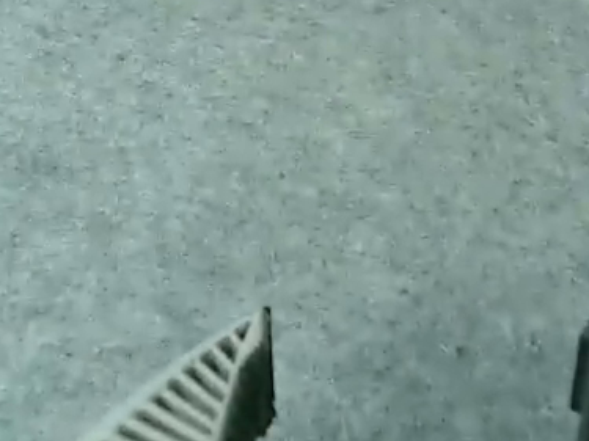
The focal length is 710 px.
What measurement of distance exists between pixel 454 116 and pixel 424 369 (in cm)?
12.2

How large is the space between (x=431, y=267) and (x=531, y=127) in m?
0.093

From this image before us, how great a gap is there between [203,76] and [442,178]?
0.380 feet

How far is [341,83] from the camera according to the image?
0.326 m

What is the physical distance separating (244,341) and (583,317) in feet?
0.665

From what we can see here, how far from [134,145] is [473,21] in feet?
0.594

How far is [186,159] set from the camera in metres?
0.298

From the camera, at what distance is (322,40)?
1.110ft

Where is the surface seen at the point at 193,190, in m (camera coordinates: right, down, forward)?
(-0.041, -0.012, 0.291)

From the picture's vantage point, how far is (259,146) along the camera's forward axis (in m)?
0.304

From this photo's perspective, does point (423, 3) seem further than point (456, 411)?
Yes

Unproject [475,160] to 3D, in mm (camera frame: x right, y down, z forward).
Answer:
(80, -27, 310)

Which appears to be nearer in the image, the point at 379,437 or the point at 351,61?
the point at 379,437

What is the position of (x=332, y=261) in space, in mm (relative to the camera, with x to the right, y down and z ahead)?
(15, 16, 280)

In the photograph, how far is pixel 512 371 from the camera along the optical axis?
263mm

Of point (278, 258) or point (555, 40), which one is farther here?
point (555, 40)

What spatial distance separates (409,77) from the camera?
33.1cm

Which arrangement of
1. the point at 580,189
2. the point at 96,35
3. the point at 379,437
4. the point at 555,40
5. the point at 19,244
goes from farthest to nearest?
the point at 555,40 > the point at 96,35 > the point at 580,189 > the point at 19,244 > the point at 379,437

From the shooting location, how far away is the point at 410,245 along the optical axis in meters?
0.286

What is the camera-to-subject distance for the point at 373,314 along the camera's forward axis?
0.270 metres

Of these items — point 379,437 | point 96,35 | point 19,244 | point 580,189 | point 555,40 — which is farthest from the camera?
point 555,40

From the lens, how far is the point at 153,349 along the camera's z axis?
0.257 meters

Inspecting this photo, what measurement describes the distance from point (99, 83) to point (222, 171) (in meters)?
0.069
